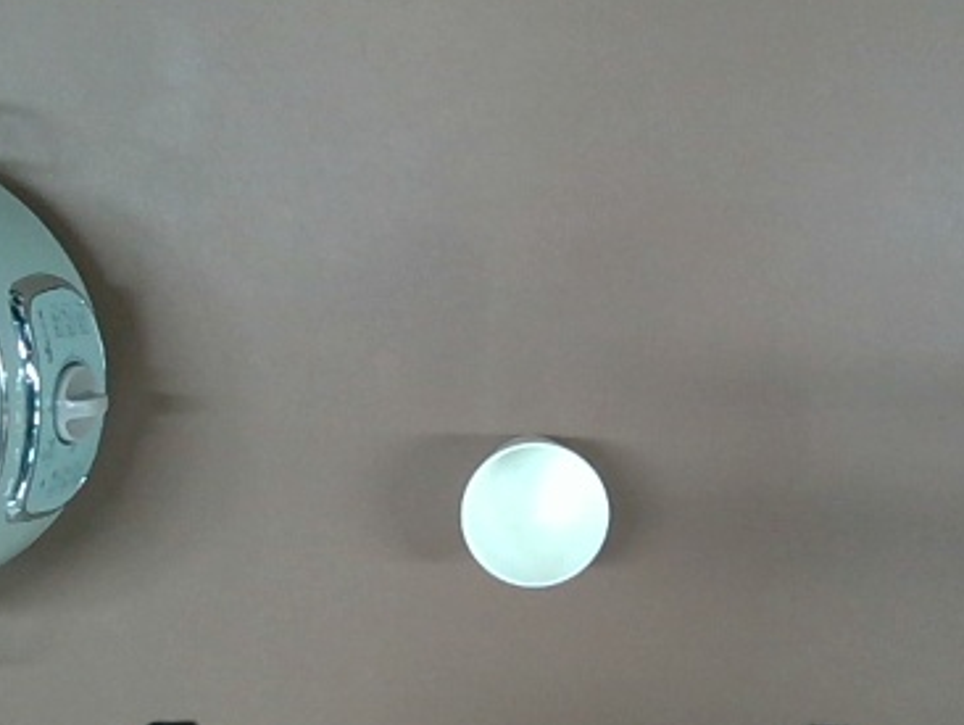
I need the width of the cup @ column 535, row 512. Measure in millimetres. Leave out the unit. 78
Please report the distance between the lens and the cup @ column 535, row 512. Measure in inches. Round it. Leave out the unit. 21
